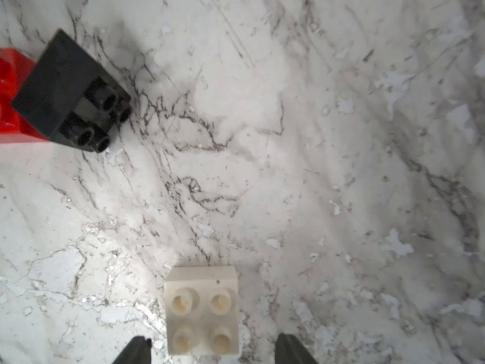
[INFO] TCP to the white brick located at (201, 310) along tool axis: 2.4 cm
